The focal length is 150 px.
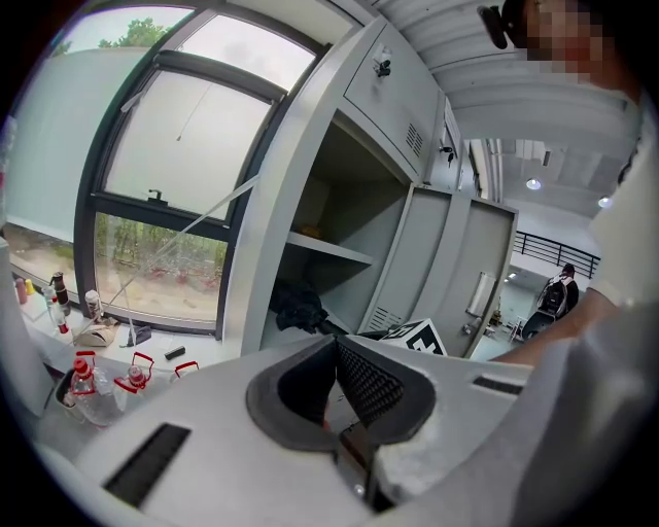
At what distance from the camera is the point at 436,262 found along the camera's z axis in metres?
0.29

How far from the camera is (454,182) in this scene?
47.8 centimetres

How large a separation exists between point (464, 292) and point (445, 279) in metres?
0.05

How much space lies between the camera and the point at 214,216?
2.264 feet

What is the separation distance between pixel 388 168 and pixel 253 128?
2.729 ft

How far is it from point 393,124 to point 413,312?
0.41 meters

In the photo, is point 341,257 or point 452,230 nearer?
point 452,230

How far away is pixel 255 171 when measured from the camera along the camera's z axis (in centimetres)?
69.6

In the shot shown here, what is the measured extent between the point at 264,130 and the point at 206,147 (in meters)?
0.32

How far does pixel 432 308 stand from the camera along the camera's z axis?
0.28 meters

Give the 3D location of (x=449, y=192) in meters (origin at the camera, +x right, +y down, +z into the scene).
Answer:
(0.263, -0.151, 0.281)

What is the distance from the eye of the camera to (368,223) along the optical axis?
44.5 cm

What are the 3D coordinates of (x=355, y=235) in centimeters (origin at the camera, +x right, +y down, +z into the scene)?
(7.6, -8.0, 47.7)

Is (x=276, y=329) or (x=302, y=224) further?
(x=302, y=224)

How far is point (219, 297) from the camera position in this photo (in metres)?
0.76

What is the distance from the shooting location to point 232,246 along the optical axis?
74.0 cm

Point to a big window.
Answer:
(176, 154)
